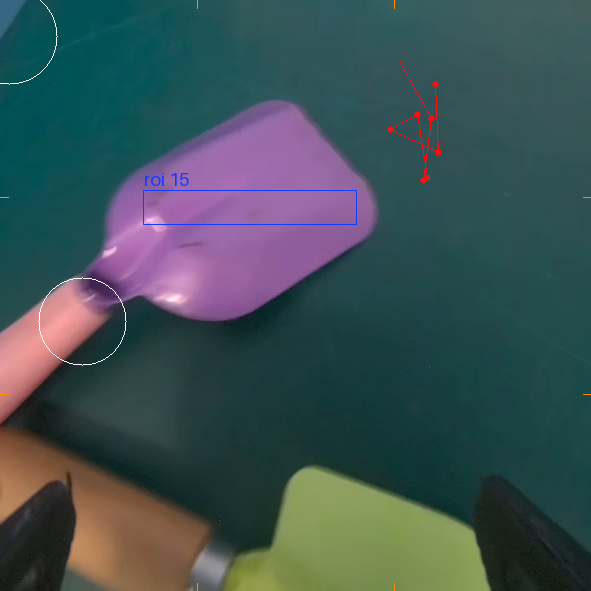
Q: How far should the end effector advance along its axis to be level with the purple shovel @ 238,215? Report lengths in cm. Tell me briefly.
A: 7.3 centimeters forward.
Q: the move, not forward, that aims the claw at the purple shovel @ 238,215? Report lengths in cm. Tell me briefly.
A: Roughly 0.9 centimeters to the left and 3.8 centimeters up.
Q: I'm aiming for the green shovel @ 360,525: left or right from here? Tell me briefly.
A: Hmm, right.
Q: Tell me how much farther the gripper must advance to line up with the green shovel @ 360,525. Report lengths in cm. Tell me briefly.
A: Still 1.2 centimeters.
